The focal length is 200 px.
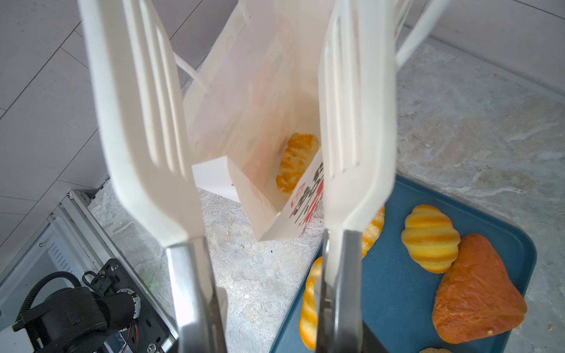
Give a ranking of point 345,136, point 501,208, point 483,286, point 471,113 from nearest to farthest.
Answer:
point 345,136, point 483,286, point 501,208, point 471,113

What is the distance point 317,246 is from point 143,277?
1.184 feet

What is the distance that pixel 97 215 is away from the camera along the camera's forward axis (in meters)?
0.465

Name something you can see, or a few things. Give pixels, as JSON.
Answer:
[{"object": "paper bag", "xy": [262, 220]}]

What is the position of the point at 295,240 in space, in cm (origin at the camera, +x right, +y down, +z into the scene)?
(4.2, 8.7, 36.5)

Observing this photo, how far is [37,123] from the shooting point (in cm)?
38.0

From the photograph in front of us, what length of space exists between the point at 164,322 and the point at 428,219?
1.611 feet

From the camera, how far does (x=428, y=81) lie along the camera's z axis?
0.373 m

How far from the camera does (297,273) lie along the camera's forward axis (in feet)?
1.164

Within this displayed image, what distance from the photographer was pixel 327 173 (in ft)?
0.262

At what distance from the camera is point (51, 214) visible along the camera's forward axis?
0.488 meters

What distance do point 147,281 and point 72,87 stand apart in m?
0.389

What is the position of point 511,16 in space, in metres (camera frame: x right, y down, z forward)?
(0.381, -0.261, 0.320)

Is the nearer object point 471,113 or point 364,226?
point 364,226

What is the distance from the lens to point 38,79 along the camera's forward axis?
13.82 inches

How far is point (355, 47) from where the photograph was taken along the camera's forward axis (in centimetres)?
6.2

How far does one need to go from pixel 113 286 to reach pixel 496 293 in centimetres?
63.9

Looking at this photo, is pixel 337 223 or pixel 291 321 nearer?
pixel 337 223
